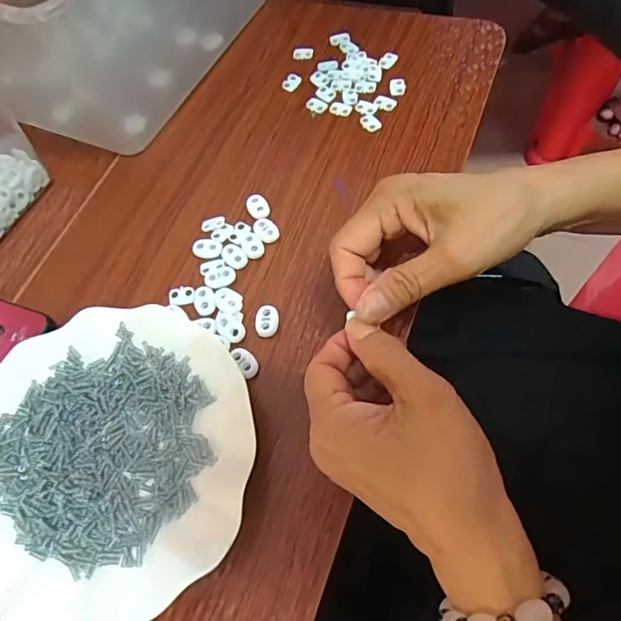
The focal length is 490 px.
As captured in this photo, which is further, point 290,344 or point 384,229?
point 290,344

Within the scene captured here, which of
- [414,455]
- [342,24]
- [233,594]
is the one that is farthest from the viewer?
[342,24]

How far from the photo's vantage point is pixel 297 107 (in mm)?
433

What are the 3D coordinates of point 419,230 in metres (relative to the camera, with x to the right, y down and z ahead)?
(0.058, -0.043, 0.264)

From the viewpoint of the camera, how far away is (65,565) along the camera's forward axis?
271mm

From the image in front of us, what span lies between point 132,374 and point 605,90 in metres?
1.006

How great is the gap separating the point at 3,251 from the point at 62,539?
24.9 centimetres

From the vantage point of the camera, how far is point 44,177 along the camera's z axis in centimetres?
41.9

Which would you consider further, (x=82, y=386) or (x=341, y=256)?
(x=82, y=386)

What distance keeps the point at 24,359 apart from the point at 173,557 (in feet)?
0.542

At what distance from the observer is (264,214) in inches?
14.91

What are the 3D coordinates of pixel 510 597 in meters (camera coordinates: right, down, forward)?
(0.079, 0.114, 0.195)

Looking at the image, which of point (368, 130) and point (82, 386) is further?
point (368, 130)

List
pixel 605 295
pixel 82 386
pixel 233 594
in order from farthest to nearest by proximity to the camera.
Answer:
pixel 605 295 → pixel 82 386 → pixel 233 594

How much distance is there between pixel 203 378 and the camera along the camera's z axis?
30.8 centimetres

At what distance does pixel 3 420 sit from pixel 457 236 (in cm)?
29.4

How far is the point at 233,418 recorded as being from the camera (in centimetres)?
29.3

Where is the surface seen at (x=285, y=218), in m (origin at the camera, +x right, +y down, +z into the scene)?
(-0.019, -0.070, 0.377)

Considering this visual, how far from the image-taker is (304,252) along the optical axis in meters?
0.365

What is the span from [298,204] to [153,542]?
250mm

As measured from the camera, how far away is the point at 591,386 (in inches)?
15.50

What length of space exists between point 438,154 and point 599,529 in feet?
1.000

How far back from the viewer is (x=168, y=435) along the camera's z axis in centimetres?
30.2
